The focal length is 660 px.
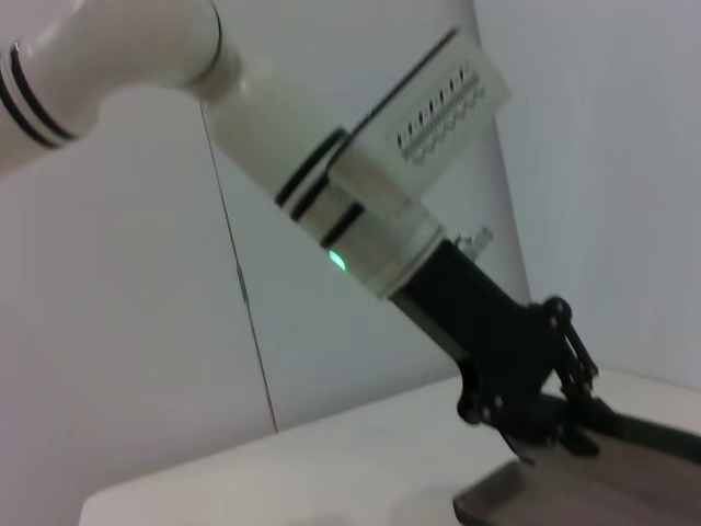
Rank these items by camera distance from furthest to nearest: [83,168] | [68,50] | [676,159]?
[83,168] > [676,159] > [68,50]

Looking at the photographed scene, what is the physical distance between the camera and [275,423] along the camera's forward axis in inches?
32.04

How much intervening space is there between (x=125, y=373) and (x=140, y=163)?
0.24m

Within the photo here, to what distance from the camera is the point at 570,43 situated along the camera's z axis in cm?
70.0

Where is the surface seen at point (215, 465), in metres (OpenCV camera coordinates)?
(-0.157, 0.220, 0.733)

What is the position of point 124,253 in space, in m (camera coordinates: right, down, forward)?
(-0.265, -0.013, 0.757)

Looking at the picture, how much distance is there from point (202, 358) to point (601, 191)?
48.9 centimetres

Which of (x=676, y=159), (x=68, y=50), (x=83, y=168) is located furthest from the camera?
(x=83, y=168)

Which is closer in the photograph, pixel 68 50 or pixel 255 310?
pixel 68 50

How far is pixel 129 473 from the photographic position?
76.9 centimetres

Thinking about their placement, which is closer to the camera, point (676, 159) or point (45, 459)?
point (676, 159)

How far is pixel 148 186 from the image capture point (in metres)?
0.76

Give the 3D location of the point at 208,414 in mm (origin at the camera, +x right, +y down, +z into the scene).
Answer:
(-177, 178, 792)

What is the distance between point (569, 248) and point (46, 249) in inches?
23.35

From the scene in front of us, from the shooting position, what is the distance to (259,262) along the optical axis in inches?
31.53

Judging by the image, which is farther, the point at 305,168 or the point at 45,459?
the point at 45,459

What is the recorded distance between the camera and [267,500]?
23.98 inches

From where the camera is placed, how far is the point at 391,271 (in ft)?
1.17

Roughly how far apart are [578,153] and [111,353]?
0.57 metres

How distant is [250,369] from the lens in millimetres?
804

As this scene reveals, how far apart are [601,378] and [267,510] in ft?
1.31

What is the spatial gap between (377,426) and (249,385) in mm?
167

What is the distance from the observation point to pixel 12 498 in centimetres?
73.7
